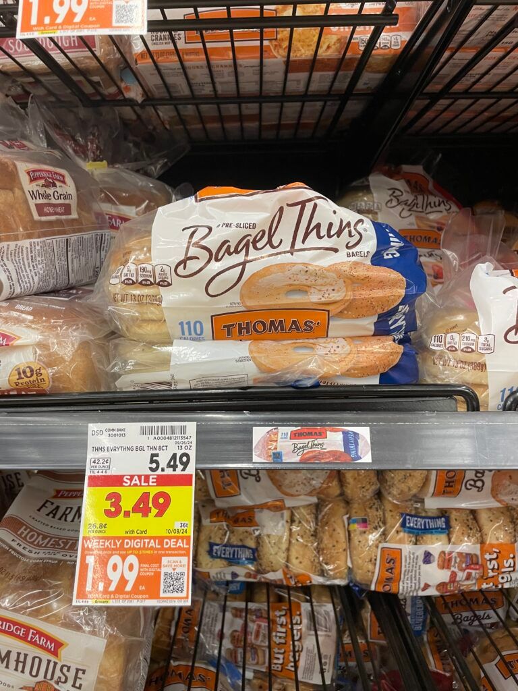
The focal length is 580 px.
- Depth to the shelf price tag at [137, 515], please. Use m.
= 0.394
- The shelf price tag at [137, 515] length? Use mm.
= 123
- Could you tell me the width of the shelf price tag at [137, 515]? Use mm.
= 73
